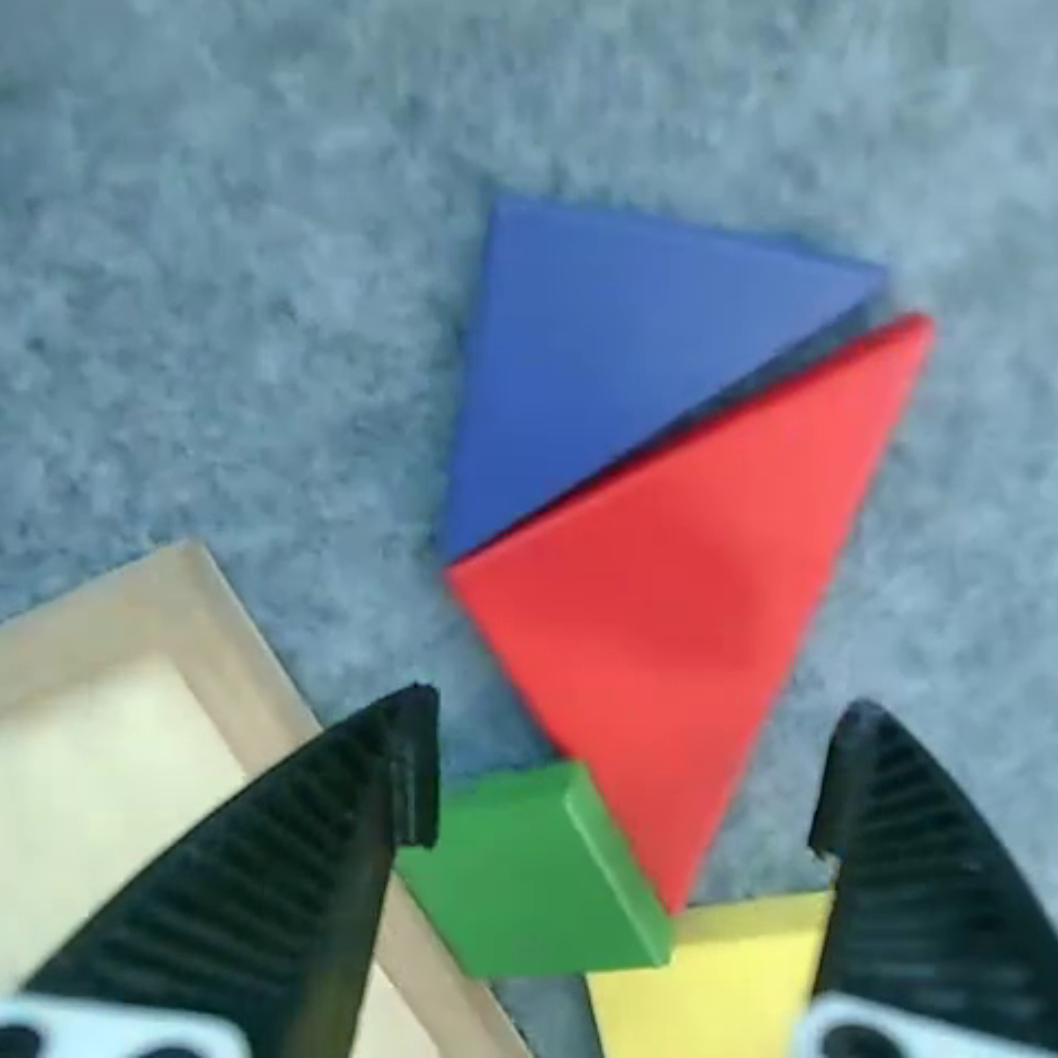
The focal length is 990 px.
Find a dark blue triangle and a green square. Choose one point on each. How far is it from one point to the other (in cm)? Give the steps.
Dark blue triangle: at (620, 351), depth ≈ 11.9 cm
Green square: at (532, 873), depth ≈ 14.5 cm
Gap across the image ≈ 7.2 cm
Depth gap = 14.5 - 11.9 = 2.6 cm
Total distance = sqrt(gap across the image^2 + depth gap^2) = sqrt(7.2^2 + 2.6^2) = 7.7 cm
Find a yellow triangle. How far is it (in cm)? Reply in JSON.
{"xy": [708, 981], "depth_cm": 15.7}
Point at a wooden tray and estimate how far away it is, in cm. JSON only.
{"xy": [38, 664], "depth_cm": 13.8}
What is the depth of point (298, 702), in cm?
14.7
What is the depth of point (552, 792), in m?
0.137
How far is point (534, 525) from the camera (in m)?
0.129
